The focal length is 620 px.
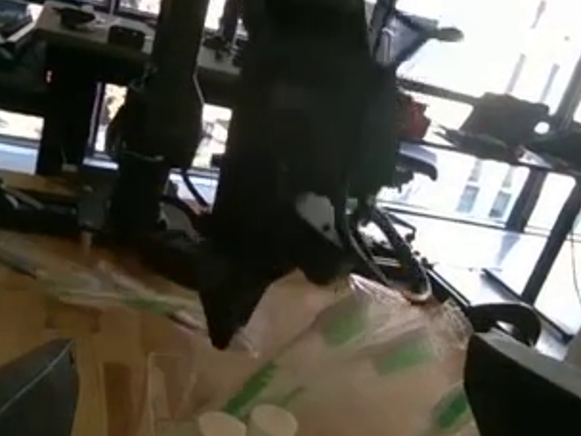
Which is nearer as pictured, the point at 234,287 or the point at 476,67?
the point at 234,287

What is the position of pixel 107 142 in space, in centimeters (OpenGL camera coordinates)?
(-19.2, 7.9, -63.8)

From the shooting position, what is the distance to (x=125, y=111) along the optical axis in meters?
0.606

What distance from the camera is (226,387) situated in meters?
0.460

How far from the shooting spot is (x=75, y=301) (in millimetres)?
509

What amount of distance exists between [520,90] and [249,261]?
12.876 ft

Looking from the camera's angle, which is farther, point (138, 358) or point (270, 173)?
point (138, 358)

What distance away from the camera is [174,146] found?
0.615 metres

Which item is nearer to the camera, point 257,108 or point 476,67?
point 257,108

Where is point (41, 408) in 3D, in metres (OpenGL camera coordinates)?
(-0.036, -0.027, -0.084)

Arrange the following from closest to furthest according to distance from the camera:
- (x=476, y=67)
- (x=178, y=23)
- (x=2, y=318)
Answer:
(x=2, y=318), (x=178, y=23), (x=476, y=67)

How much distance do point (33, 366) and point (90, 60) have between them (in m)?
0.971

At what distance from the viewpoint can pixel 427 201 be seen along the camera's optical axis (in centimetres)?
380.0

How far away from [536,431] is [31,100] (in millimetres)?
1024

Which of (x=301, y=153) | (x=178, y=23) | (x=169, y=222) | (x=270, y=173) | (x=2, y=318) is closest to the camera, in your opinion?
(x=301, y=153)

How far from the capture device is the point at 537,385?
9.0 centimetres

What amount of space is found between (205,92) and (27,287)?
2.027 feet

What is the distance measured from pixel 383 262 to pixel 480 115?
2101 millimetres

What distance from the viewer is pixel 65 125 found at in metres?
1.018

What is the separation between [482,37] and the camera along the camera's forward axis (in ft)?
12.655

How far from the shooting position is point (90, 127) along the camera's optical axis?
1035 millimetres

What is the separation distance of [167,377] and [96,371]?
0.053 m

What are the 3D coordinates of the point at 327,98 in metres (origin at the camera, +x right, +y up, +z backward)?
(0.019, 0.064, -0.340)
